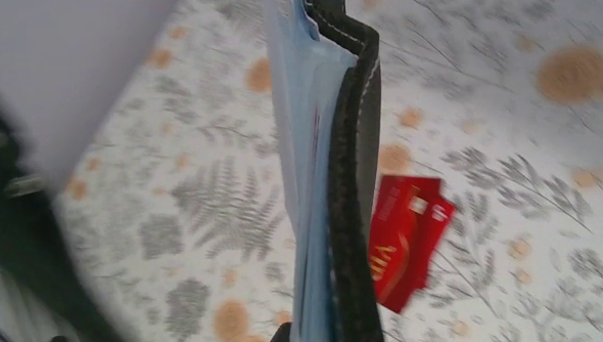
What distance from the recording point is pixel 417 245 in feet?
1.064

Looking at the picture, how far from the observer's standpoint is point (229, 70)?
0.502 metres

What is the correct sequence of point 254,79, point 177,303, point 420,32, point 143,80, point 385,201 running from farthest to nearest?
point 143,80
point 254,79
point 177,303
point 420,32
point 385,201

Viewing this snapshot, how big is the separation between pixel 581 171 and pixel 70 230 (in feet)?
1.865

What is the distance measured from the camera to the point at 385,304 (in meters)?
0.323

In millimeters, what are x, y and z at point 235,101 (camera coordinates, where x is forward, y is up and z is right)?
(481, 74, -70)

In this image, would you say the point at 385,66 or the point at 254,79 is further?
the point at 254,79

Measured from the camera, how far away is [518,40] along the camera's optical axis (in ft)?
1.095

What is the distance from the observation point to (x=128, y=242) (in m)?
0.504

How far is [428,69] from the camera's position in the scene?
0.368 metres

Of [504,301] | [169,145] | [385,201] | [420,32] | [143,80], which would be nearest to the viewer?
[504,301]

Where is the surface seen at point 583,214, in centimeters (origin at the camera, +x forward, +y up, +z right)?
(27.4, -2.8, 18.3)

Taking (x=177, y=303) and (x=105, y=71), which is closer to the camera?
(x=177, y=303)

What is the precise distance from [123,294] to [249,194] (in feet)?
0.627

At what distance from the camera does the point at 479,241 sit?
303 mm

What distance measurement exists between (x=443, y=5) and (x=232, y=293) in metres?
0.317

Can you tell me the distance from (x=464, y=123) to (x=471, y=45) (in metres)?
0.068

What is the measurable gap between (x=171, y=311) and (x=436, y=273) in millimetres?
269

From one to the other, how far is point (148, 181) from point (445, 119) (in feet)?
1.125

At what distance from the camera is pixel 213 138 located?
18.94 inches

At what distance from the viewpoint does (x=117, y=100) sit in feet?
2.093

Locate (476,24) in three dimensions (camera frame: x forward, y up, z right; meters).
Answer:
(0.357, 0.120, 0.144)
